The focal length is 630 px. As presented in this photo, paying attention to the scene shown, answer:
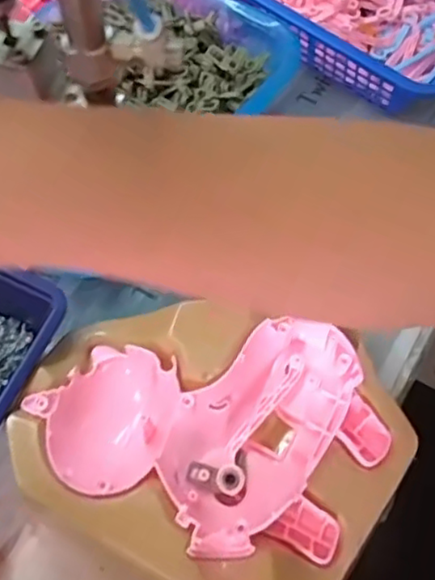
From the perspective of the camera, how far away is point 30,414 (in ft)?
1.055

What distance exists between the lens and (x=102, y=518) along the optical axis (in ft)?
0.991

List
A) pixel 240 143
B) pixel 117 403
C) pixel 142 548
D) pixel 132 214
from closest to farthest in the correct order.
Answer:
pixel 132 214 < pixel 240 143 < pixel 142 548 < pixel 117 403

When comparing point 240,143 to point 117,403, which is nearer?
point 240,143

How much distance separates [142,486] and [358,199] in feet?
0.583

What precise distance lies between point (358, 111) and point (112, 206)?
0.376 metres

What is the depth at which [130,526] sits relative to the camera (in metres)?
0.301

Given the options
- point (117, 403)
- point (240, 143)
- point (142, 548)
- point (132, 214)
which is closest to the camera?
point (132, 214)

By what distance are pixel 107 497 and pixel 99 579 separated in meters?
0.054

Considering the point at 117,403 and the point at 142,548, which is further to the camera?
the point at 117,403

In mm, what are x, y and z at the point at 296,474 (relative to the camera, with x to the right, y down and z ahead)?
(39, 88, 327)

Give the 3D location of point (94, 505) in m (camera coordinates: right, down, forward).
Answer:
(-0.057, 0.096, 0.304)

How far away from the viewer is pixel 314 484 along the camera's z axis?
13.02 inches

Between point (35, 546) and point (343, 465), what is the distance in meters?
0.161

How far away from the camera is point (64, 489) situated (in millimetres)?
307

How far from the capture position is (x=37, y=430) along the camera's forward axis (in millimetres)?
318

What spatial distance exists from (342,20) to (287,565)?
0.400 m

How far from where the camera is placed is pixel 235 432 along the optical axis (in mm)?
336

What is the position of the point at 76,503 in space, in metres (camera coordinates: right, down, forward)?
(-0.065, 0.095, 0.305)

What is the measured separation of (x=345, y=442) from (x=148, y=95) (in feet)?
0.886

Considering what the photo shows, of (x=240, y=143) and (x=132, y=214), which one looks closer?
(x=132, y=214)

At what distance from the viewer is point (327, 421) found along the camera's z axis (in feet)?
1.124

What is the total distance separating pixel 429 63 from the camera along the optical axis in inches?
19.24
